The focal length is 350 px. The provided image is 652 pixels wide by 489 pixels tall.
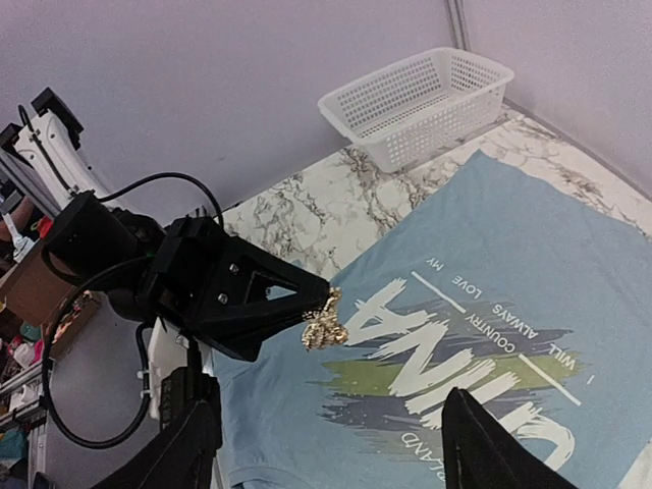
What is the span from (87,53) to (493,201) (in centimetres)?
76.7

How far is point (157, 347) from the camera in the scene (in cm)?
19.9

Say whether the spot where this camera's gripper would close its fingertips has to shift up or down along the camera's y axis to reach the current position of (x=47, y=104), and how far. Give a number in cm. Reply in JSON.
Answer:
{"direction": "up", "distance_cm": 21.2}

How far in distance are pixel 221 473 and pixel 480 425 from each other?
44.0 cm

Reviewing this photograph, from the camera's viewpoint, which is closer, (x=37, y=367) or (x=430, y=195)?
(x=430, y=195)

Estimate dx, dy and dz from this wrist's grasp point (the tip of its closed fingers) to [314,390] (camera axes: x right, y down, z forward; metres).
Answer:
(-0.005, 0.137, 0.324)

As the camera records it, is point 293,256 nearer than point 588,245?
No

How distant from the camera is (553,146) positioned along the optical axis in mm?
526

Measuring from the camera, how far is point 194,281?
0.706 ft

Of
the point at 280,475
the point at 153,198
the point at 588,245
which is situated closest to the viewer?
the point at 280,475

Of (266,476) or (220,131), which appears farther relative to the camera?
(220,131)

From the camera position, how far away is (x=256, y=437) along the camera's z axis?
1.299 feet

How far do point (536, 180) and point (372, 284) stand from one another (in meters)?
0.324

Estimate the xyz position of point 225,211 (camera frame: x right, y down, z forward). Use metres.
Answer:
(-0.202, -0.066, 0.752)

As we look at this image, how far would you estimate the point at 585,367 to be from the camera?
30.3cm

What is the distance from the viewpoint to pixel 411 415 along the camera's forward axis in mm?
356

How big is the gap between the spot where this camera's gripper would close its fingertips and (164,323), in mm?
153

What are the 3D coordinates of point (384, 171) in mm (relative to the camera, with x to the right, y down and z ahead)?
(124, -129, 634)

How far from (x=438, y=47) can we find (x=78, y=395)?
111.9cm

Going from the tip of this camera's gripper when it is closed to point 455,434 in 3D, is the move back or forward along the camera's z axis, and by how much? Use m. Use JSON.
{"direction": "back", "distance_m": 0.018}

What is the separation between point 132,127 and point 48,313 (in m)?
0.539

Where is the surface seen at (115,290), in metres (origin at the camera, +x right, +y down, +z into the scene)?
(-0.164, 0.040, 0.252)

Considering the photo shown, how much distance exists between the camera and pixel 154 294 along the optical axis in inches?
7.76

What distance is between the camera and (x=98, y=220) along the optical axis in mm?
220

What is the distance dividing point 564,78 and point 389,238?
44.7 cm

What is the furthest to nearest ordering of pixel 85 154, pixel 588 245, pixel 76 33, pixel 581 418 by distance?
pixel 85 154 → pixel 76 33 → pixel 588 245 → pixel 581 418

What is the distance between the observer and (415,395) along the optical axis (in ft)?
1.213
